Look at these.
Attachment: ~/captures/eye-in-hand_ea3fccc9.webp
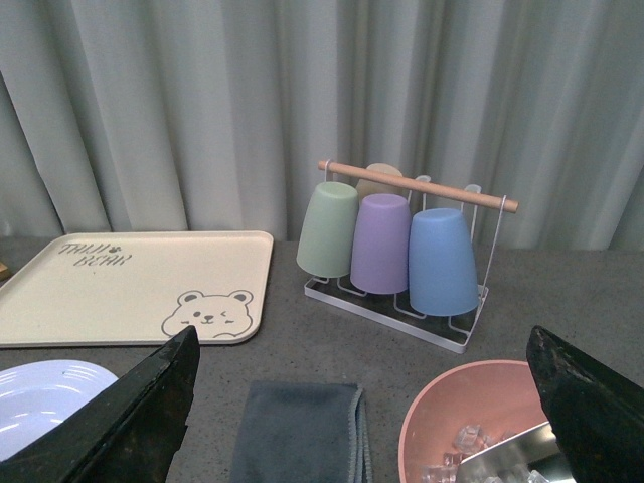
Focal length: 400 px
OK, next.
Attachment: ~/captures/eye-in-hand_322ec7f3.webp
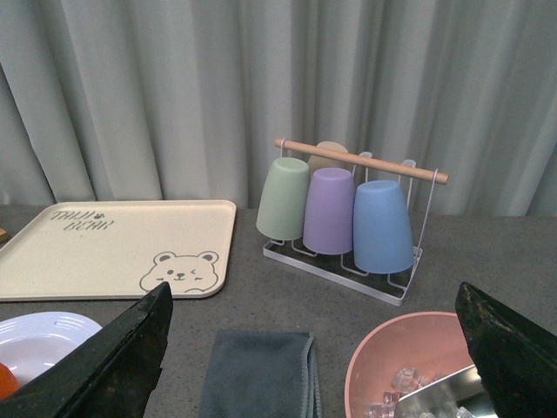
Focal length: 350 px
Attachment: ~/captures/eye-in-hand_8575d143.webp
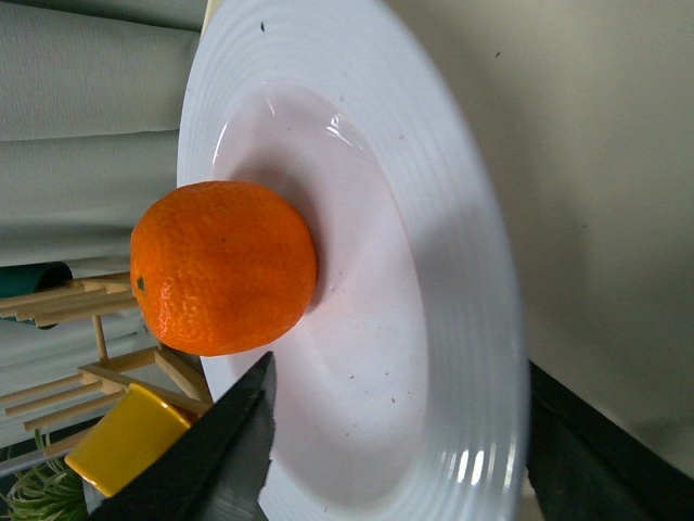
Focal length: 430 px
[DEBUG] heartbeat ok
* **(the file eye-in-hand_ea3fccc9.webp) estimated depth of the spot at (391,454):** 36.2 centimeters
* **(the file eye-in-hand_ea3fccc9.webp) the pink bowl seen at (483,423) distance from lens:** 34.6 centimeters
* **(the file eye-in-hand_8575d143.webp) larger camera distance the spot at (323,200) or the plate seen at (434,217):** the spot at (323,200)
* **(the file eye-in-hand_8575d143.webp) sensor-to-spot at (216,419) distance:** 7.8 centimeters
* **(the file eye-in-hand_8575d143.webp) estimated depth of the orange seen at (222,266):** 14.5 centimeters
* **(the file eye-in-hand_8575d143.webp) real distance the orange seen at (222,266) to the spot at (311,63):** 7.1 centimeters
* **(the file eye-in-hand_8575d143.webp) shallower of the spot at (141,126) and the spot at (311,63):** the spot at (311,63)
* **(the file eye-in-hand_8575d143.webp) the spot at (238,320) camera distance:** 15.1 centimeters
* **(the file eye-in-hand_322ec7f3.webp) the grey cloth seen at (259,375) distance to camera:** 37.2 centimeters
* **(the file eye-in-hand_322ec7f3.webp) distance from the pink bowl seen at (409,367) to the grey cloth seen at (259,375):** 15.5 centimeters
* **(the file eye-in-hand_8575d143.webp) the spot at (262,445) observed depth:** 8.9 centimeters
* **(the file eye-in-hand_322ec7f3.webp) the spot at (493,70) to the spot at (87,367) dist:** 69.8 centimeters
